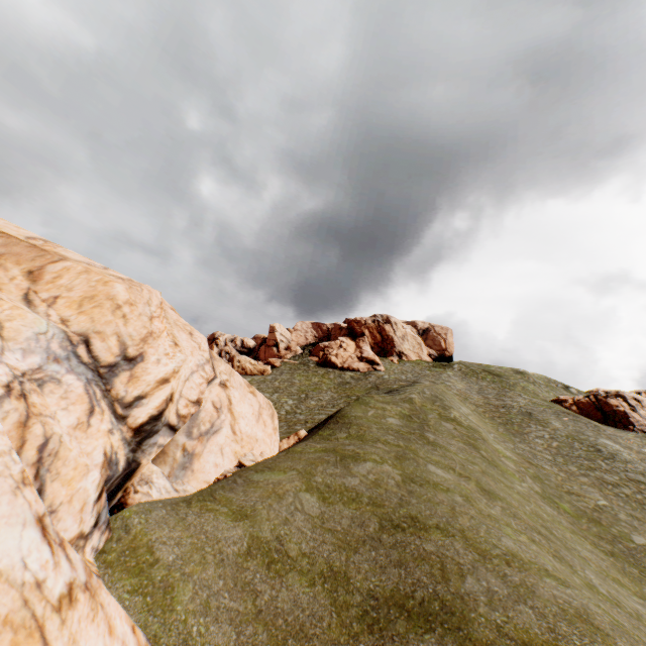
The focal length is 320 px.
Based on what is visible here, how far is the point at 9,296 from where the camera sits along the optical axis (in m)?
8.43

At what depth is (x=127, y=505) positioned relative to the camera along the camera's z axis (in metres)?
9.80

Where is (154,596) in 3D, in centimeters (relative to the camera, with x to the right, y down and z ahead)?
(-386, 627, 741)

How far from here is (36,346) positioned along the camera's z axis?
25.5 ft

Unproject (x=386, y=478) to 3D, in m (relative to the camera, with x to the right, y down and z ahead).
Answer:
(2.70, 6.67, 13.80)

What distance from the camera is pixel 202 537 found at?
30.8ft

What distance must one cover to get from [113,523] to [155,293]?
7.31m

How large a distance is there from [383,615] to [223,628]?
3.73m

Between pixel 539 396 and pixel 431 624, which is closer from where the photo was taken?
pixel 431 624

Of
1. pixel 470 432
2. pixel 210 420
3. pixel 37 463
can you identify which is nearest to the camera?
pixel 37 463

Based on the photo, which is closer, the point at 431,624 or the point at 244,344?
the point at 431,624

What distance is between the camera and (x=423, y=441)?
65.0ft

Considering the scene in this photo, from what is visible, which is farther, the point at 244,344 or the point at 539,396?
the point at 244,344

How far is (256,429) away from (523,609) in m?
14.4

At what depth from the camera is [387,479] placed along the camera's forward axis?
13.7 m

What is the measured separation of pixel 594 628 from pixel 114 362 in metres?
13.8

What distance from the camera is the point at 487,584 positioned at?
838 cm

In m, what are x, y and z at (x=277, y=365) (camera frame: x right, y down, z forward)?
(-8.51, 7.95, 59.88)

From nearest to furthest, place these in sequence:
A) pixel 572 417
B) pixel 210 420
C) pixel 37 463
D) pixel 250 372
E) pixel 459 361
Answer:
pixel 37 463, pixel 210 420, pixel 572 417, pixel 250 372, pixel 459 361

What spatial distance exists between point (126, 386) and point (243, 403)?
9.36m

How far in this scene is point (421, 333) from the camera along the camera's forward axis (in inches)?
3004

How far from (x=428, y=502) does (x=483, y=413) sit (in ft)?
103

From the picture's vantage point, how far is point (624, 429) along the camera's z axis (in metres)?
40.7
